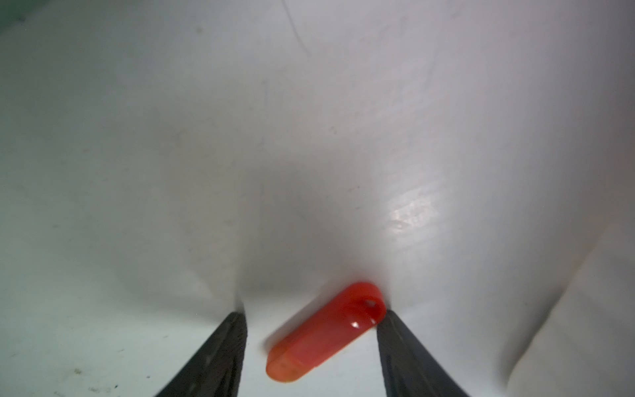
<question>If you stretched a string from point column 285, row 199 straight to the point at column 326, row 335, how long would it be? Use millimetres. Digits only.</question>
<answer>56</answer>
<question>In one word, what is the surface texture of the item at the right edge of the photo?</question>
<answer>Ridged</answer>
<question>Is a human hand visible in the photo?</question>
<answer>No, none is visible.</answer>
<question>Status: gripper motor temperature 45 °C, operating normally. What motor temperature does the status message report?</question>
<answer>The reported motor temperature is 45 °C.</answer>
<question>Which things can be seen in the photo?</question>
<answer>A glossy red rod-shaped object, two black gripper fingers, a white object, and part of a green object are visible on or above a pale surface.</answer>
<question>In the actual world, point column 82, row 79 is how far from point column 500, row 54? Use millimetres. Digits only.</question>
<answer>109</answer>
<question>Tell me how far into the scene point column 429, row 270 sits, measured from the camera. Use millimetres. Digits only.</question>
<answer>85</answer>
